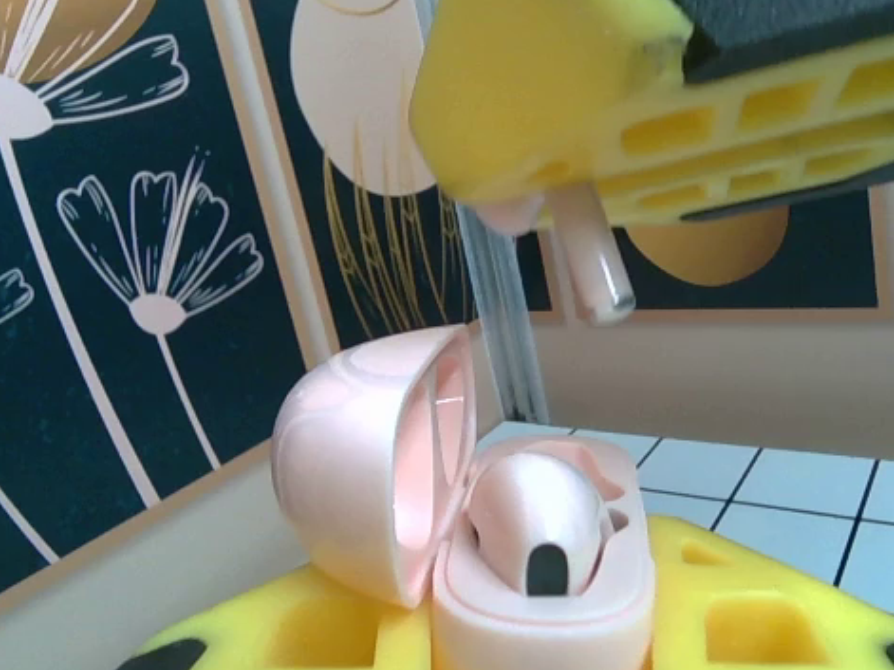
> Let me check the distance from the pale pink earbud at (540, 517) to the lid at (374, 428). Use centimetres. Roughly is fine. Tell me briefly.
2 cm or so.
